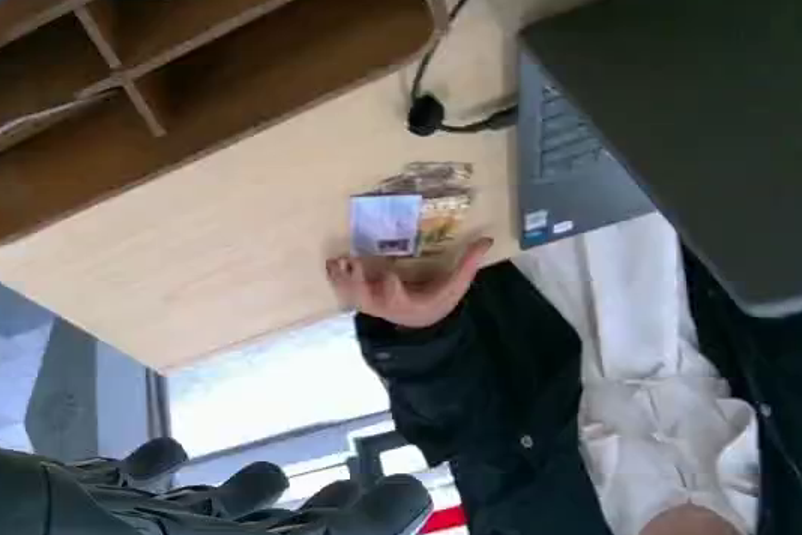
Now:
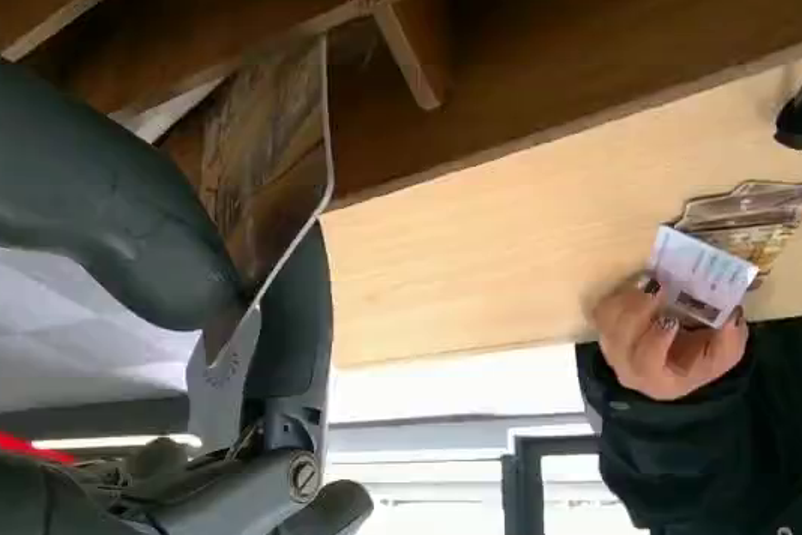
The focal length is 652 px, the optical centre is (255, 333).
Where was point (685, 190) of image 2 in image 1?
[373, 174]
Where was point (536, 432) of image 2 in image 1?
[368, 432]
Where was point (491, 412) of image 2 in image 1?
[329, 420]
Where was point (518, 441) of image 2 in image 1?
[357, 442]
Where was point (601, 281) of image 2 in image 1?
[344, 257]
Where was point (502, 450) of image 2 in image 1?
[347, 453]
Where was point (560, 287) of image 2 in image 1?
[316, 266]
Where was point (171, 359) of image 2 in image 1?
[10, 425]
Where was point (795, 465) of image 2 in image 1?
[526, 387]
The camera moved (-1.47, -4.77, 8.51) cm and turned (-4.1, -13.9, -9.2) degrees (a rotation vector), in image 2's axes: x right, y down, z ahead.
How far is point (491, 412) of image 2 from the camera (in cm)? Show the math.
Match in image 1: (329, 420)
Lens distortion: small
Corrected for the turn = (329, 420) rotated by (4.1, 13.9, 9.2) degrees = (483, 401)
Parallax in y = 401 − 412 = -11 px
Pixels from centre = 401 − 333 = 68 px
Depth = (focal length × move down − pixels from centre × move ahead) / parallax = (652 × (-4.77) − 68 × 8.51) / (-11) = (-3110.04 − 578.68) / (-11) = -3688.72 / (-11) = 335.3 cm
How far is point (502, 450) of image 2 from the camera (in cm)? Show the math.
Match in image 1: (347, 453)
Lens distortion: small
Corrected for the turn = (347, 453) rotated by (4.1, 13.9, 9.2) degrees = (496, 438)
Parallax in y = 438 − 450 = -12 px
Pixels from centre = 438 − 333 = 105 px
Depth = (focal length × move down − pixels from centre × move ahead) / parallax = (652 × (-4.77) − 105 × 8.51) / (-12) = (-3110.04 − 893.55) / (-12) = -4003.59 / (-12) = 333.6 cm
